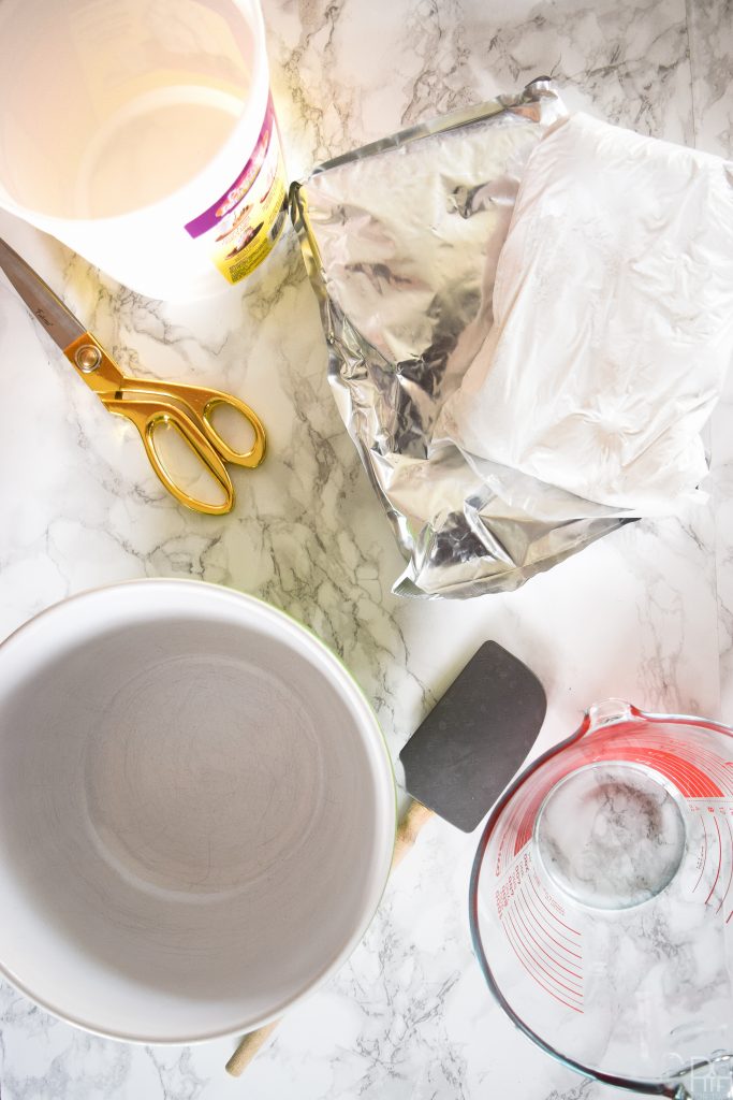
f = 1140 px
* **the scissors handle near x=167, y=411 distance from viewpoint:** 64 centimeters
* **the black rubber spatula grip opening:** 6 centimeters
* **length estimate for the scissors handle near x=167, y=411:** 13 centimeters
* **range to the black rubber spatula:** 65 centimeters
